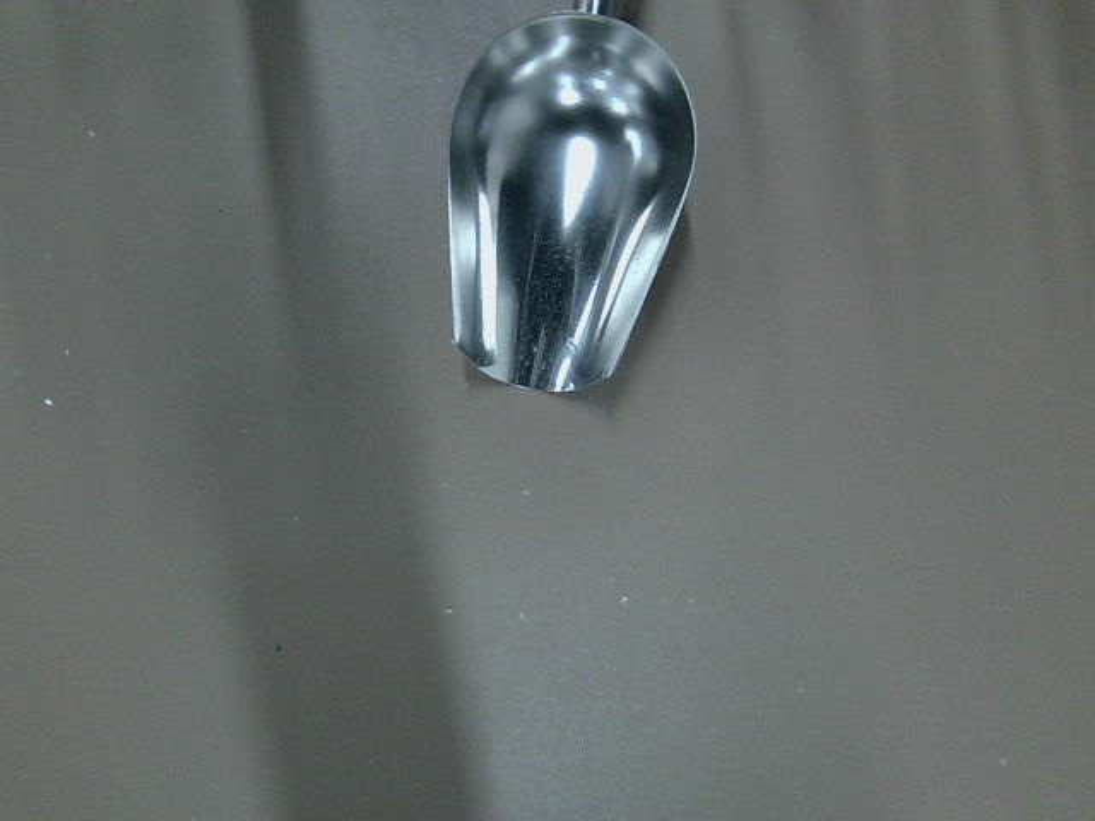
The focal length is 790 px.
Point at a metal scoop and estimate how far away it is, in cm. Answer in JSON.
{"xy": [572, 149], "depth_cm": 32.5}
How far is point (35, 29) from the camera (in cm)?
34.5
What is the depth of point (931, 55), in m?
0.35
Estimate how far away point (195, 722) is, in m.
0.35
